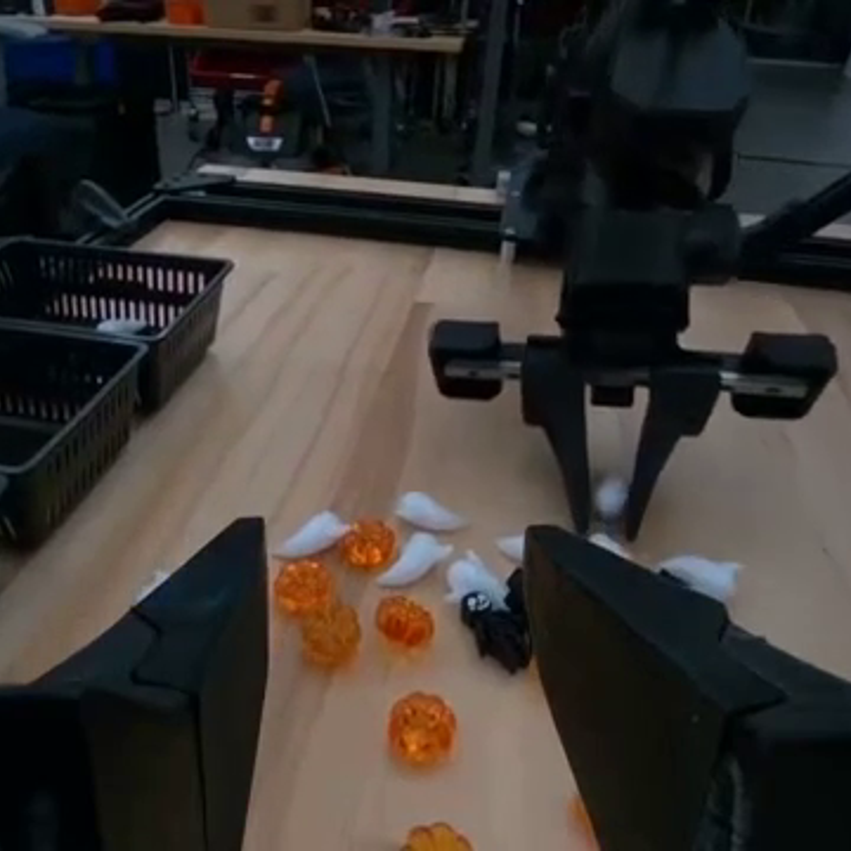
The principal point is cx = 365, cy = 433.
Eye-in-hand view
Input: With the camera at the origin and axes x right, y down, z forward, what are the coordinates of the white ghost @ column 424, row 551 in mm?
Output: (25, 50, 319)
